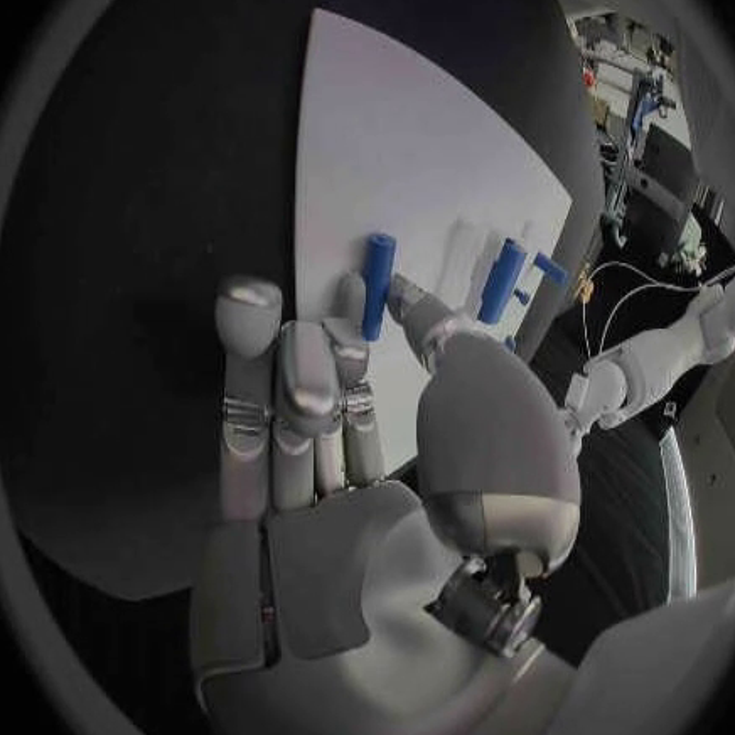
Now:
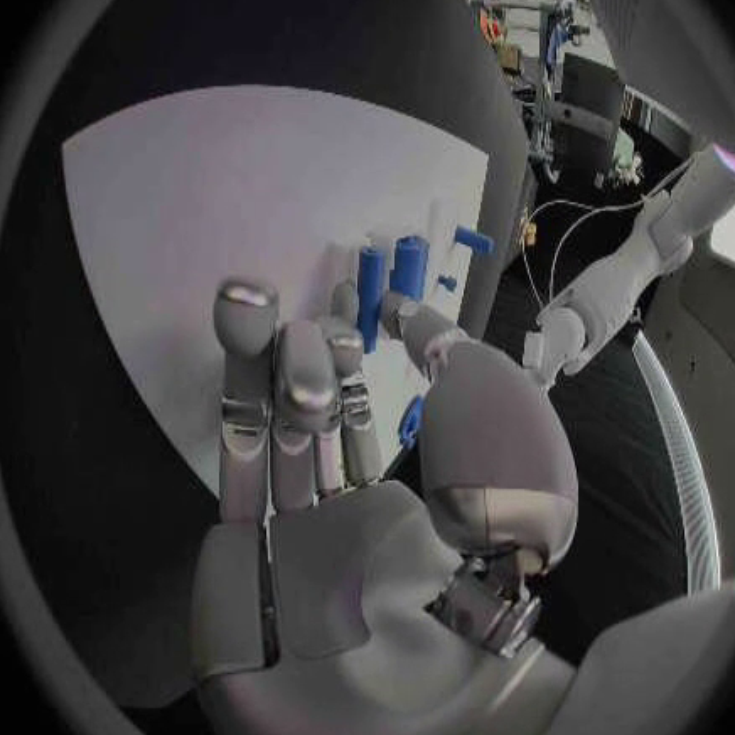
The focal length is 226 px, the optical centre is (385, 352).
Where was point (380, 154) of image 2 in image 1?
[504, 164]
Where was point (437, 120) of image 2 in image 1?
[543, 153]
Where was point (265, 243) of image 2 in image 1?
[423, 190]
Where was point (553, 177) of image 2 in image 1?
[620, 242]
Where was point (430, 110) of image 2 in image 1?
[540, 143]
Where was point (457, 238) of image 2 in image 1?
[536, 261]
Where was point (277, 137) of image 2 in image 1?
[450, 117]
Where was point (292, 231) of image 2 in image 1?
[440, 192]
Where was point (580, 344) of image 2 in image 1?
[620, 401]
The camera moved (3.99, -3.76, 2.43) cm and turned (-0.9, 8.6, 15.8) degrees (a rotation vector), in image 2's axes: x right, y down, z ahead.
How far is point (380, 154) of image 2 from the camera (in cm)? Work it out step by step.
In image 1: (504, 164)
Lens distortion: too large to triangulate
Estimated depth ≈ 12.5 cm
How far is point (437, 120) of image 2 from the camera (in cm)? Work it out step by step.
In image 1: (543, 153)
Lens distortion: too large to triangulate
Estimated depth ≈ 15.6 cm
